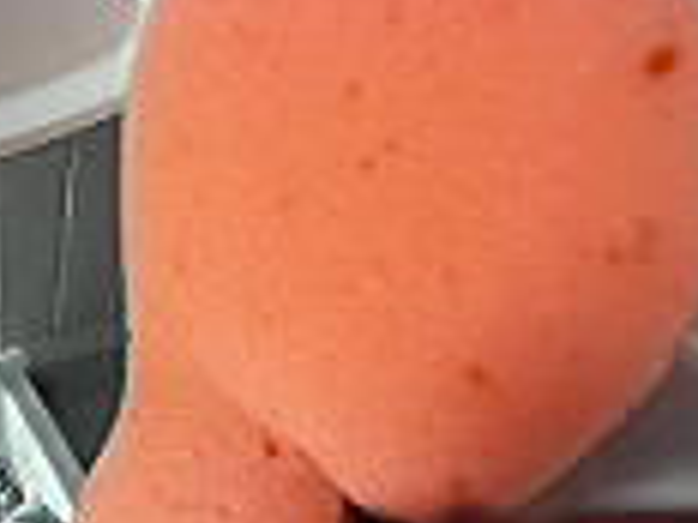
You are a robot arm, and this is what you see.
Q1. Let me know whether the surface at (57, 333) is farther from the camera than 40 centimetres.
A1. Yep.

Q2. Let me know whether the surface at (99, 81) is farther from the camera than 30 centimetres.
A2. Nope.

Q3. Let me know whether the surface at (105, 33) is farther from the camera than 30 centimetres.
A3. Nope.

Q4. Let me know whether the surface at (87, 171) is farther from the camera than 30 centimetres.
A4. Yep.

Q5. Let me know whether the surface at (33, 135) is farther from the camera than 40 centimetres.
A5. Nope.

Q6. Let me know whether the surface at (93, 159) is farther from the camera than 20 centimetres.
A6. Yep.

